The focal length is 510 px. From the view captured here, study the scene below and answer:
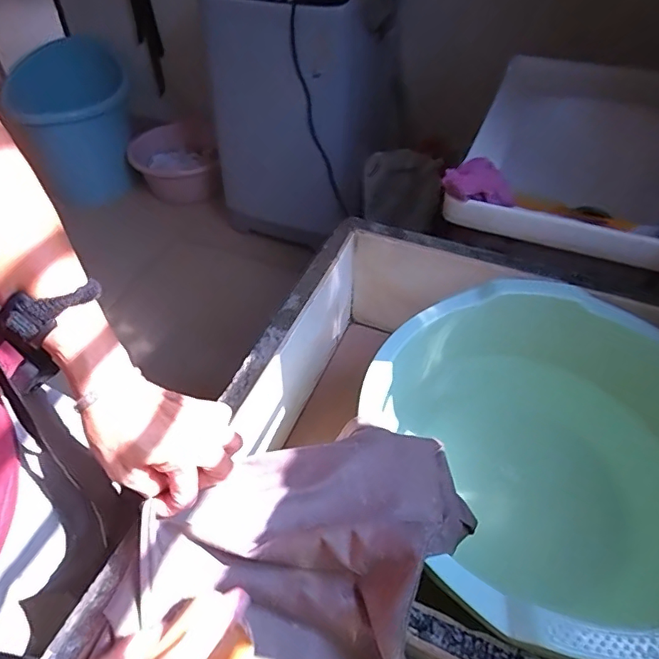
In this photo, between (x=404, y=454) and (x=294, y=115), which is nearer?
(x=404, y=454)

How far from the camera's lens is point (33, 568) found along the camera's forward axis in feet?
1.39

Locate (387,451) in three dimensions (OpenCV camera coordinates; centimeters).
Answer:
(5.5, 11.8, 49.8)

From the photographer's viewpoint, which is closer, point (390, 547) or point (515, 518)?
point (390, 547)

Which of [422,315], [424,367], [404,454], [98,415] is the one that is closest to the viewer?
[98,415]

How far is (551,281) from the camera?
68.4cm

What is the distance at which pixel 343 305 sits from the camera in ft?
2.61

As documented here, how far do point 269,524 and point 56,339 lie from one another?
9.10 inches

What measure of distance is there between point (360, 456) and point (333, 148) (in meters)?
1.16

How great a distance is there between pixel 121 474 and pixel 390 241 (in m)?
0.51

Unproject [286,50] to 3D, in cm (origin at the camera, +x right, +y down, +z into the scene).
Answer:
(-11.0, -71.0, 131.7)

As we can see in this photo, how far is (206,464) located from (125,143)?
6.377 feet

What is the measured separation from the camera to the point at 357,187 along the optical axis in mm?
1579

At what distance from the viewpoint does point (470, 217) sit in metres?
0.77

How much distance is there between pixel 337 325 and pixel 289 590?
17.35 inches

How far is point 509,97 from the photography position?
3.913ft

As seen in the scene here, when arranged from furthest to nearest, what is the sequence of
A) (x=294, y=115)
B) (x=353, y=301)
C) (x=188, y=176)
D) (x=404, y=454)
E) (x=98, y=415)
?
1. (x=188, y=176)
2. (x=294, y=115)
3. (x=353, y=301)
4. (x=404, y=454)
5. (x=98, y=415)

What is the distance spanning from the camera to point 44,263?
35.6 cm

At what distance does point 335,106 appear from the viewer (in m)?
1.39

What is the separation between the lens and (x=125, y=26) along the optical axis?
1.87m

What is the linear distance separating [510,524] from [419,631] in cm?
43.3

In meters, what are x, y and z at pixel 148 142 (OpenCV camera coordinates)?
(-0.716, -0.737, 2.007)

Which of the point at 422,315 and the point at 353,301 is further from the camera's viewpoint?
the point at 353,301
